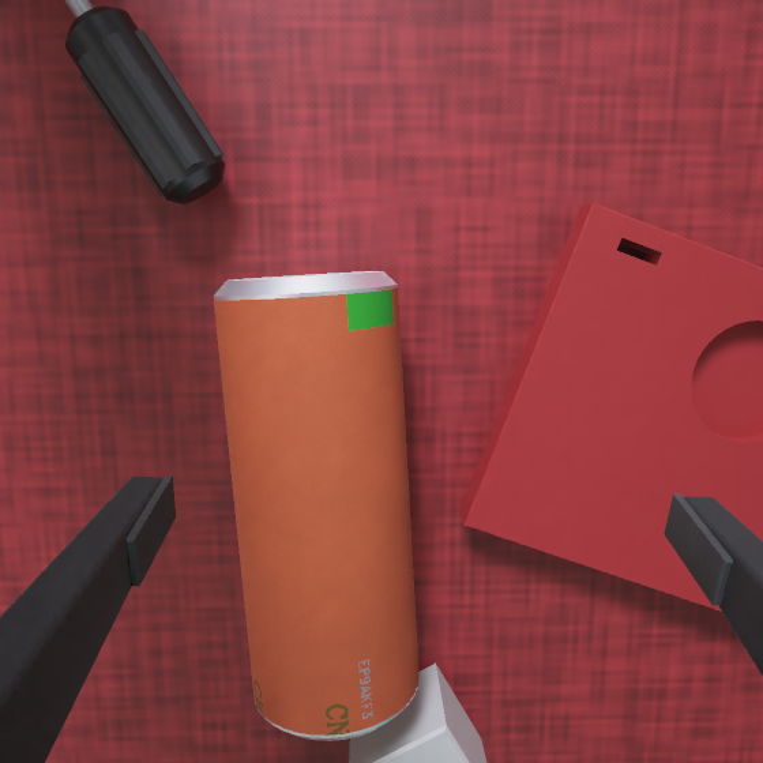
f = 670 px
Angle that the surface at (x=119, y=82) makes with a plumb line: 83 degrees
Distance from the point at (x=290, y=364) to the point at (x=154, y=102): 87mm
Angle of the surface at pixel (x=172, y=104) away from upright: 37 degrees
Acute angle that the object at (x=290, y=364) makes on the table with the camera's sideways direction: 87 degrees
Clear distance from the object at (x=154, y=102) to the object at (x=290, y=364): 28mm
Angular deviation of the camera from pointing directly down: 10 degrees
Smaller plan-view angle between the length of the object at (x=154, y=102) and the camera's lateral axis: 58 degrees
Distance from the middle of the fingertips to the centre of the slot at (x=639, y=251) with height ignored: 89mm
